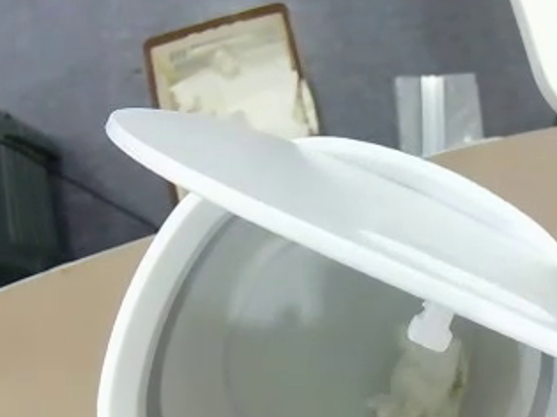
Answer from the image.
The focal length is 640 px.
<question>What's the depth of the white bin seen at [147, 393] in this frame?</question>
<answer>18.0 centimetres</answer>
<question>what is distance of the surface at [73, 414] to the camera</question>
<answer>30.6 centimetres</answer>
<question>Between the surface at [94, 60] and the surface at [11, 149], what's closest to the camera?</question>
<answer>The surface at [11, 149]</answer>
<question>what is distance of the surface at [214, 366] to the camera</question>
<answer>20.5 centimetres</answer>
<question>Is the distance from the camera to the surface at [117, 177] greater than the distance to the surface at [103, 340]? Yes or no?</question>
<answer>Yes</answer>
